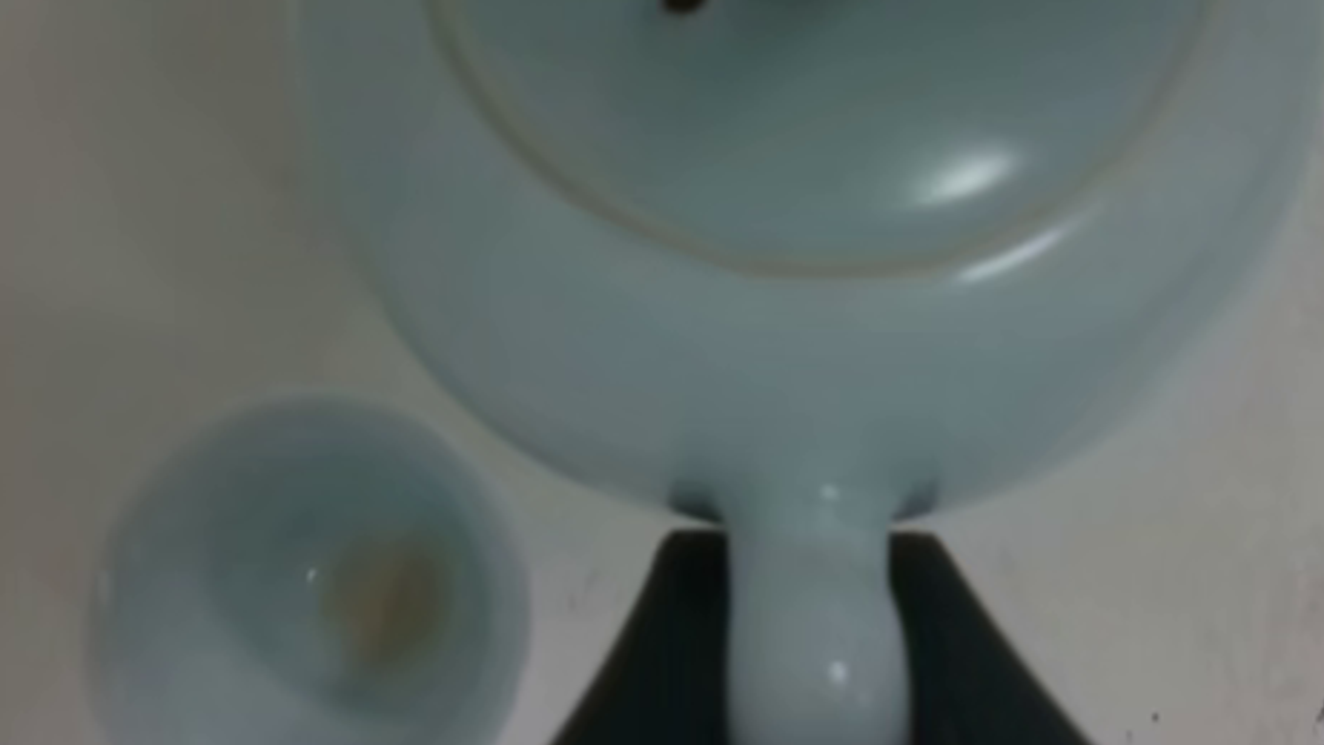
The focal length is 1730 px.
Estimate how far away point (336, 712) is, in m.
0.242
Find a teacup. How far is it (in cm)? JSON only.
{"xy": [305, 617], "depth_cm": 24.8}
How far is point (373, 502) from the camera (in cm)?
24.3
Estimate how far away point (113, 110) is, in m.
0.277
